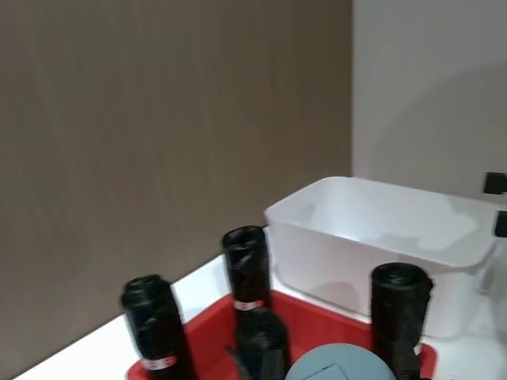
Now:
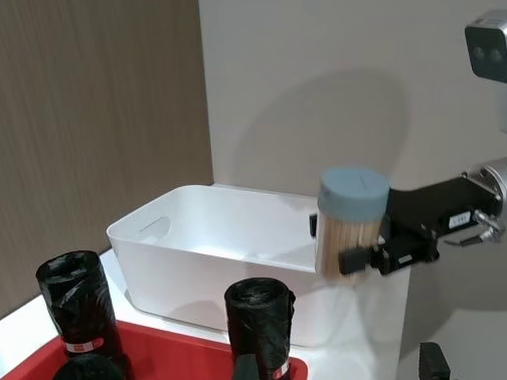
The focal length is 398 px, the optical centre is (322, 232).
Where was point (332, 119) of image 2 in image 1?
[477, 115]
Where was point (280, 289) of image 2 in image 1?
[419, 275]
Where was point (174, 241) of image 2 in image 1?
[320, 226]
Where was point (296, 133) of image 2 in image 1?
[437, 129]
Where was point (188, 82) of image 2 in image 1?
[338, 81]
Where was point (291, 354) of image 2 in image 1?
[421, 340]
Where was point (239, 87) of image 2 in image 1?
[385, 84]
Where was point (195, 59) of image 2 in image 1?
[345, 59]
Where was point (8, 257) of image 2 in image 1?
[191, 228]
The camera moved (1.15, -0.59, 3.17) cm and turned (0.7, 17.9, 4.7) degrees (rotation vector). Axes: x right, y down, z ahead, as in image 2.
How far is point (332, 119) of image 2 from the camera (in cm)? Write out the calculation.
Match in image 1: (477, 115)
Lens distortion: small
With the camera's turn undone = (477, 115) rotated by (-0.7, -17.9, -4.7) degrees = (336, 121)
Disparity in x = 336 - 332 = 4 px, too small to triangulate
Estimated depth ≈ 83.3 cm
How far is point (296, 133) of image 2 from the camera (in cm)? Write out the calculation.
Match in image 1: (437, 129)
Lens distortion: small
With the camera's turn undone = (437, 129) rotated by (-0.7, -17.9, -4.7) degrees = (301, 134)
Disparity in x = 301 - 296 = 5 px, too small to triangulate
Estimated depth ≈ 86.4 cm
